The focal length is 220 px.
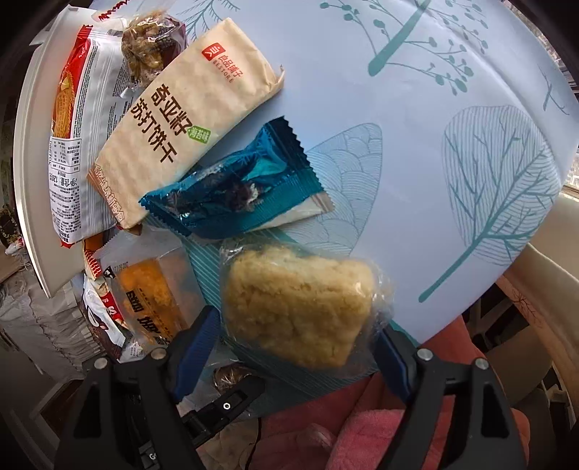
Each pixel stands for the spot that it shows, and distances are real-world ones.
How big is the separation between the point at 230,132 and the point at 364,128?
68mm

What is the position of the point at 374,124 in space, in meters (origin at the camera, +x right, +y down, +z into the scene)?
(0.038, -0.056, 0.083)

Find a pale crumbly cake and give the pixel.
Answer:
[296,311]

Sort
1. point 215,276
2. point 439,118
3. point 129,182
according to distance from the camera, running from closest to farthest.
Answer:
point 439,118, point 129,182, point 215,276

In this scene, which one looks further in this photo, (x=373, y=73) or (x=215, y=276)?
(x=215, y=276)

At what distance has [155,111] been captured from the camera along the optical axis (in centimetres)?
8.1

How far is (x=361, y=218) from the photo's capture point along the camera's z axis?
10.3 cm

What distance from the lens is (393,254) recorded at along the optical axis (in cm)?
10.5

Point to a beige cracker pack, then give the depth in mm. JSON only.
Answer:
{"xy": [188, 119], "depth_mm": 84}

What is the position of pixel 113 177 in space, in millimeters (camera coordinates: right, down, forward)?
(-104, -42, 94)

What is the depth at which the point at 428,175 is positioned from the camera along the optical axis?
84 millimetres

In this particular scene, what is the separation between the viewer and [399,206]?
0.095 meters

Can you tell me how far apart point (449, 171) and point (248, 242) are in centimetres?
10.7

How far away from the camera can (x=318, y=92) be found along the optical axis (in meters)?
0.084

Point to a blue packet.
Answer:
[235, 192]

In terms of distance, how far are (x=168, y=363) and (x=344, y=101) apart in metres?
0.133

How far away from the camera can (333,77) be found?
0.079 metres

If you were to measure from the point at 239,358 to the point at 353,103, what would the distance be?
17.9 cm

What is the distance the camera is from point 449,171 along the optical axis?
0.080 metres

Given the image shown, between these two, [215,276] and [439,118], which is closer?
[439,118]

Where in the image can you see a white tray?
(32,145)
